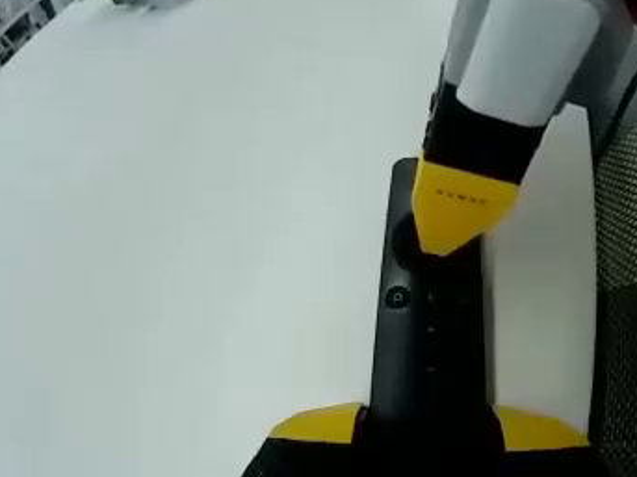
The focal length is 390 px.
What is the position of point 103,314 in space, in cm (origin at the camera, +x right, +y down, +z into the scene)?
(-11.7, 4.1, 18.5)

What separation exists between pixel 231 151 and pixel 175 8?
333 mm

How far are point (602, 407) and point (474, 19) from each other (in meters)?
0.137

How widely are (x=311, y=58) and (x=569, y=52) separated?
234 millimetres

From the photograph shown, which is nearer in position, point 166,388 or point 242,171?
point 166,388

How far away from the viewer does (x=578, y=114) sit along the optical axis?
0.176m

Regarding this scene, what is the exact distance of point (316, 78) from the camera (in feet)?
0.801

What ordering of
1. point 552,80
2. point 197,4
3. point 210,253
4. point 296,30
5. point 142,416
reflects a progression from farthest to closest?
point 197,4, point 296,30, point 210,253, point 142,416, point 552,80

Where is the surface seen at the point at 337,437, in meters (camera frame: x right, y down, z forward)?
(0.002, 0.051, 0.094)

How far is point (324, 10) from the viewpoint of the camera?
30.8cm

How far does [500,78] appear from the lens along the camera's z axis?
0.065 m

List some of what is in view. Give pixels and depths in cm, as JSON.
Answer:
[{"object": "long black remote control", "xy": [426, 366], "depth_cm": 11.0}, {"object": "white table", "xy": [151, 216], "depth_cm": 21.2}]

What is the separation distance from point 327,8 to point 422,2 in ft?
0.277

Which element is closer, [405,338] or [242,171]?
[405,338]

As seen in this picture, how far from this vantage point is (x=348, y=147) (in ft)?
0.663

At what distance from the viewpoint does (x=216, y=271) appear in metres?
0.180

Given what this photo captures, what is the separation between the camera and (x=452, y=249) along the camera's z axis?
4.76 inches

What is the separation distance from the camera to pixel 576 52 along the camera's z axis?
53 mm
